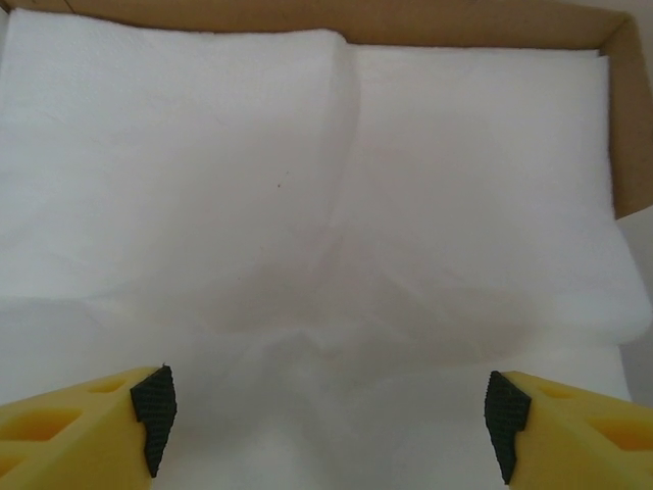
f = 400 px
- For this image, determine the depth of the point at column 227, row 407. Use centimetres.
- 10.6 cm
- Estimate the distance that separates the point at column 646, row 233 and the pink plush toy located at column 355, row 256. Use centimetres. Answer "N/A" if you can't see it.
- N/A
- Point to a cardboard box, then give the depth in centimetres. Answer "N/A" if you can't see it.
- column 460, row 26, 14.0 cm
